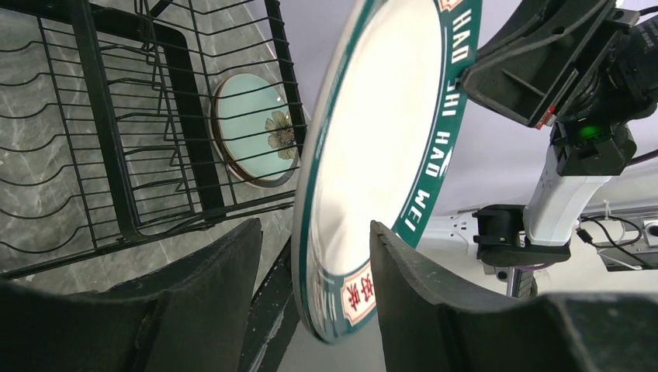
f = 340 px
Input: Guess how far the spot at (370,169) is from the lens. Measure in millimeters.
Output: 185 millimeters
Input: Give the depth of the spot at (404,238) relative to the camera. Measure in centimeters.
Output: 23.8 centimeters
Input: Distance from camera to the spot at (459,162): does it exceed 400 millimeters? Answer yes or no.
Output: Yes
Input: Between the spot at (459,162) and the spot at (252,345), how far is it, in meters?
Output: 0.607 meters
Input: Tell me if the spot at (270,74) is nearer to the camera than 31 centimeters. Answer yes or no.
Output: No
